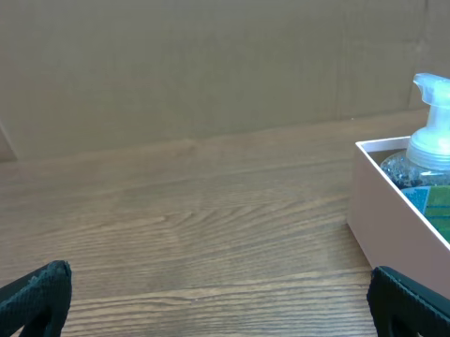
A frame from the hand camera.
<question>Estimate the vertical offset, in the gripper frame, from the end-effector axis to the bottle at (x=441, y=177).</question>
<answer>3.4 cm down</answer>
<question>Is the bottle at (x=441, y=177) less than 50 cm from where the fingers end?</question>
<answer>Yes</answer>
